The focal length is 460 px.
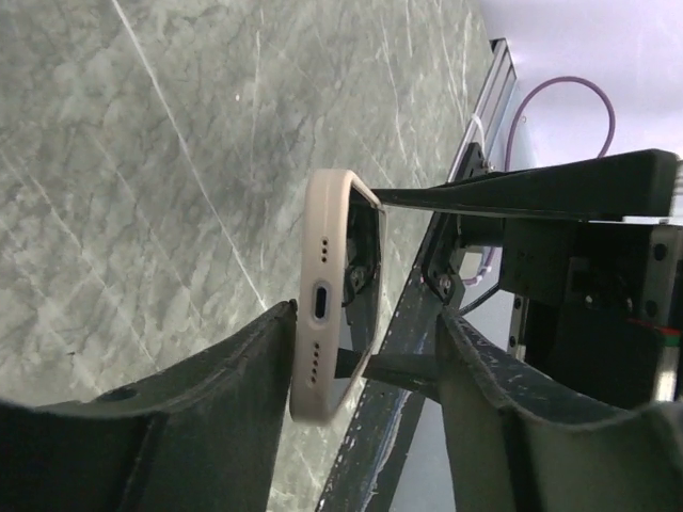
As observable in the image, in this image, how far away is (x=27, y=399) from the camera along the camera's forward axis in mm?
213

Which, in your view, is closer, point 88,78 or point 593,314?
point 593,314

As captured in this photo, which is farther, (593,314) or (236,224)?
(236,224)

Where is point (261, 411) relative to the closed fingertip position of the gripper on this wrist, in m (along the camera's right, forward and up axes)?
(-0.026, -0.039, -0.018)

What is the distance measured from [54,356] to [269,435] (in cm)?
15.2

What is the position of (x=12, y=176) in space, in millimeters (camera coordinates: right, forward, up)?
(-136, 203, 33)

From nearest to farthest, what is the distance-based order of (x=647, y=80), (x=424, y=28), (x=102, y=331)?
(x=102, y=331) < (x=424, y=28) < (x=647, y=80)

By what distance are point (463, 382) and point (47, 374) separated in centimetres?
20.2

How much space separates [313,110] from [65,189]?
0.178 meters

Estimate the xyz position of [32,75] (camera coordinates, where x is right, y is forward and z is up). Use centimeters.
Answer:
(-13.0, 20.6, 7.6)

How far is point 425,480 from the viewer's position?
1.714 ft

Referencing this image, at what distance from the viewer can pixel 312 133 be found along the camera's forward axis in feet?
1.125

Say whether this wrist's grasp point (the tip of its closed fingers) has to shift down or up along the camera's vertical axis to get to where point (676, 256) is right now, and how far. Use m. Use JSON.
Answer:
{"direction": "up", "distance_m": 0.018}

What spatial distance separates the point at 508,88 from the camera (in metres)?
0.659

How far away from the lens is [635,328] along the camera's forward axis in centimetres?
15.1

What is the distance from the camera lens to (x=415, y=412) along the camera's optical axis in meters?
0.490

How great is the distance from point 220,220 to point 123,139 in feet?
0.227

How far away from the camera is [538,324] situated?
0.719 feet

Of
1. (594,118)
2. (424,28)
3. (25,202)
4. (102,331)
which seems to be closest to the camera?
(25,202)

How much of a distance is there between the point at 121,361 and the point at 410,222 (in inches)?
11.68

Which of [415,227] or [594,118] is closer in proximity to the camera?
[415,227]

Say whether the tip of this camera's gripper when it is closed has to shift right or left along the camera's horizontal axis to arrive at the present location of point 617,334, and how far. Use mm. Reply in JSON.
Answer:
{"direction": "right", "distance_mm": 93}

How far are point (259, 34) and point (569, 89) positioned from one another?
0.535 metres

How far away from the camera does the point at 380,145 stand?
412 mm

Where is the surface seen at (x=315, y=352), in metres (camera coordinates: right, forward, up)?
(-0.007, 0.126, -0.026)

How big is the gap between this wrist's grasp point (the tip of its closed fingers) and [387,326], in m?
0.302

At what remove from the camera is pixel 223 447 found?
0.085m
